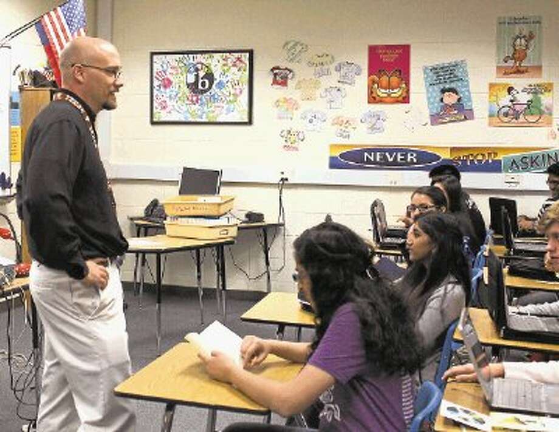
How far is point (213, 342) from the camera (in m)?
2.148
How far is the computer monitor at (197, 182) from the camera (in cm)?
632.4
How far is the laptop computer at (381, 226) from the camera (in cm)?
565.6
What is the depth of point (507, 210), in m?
5.590
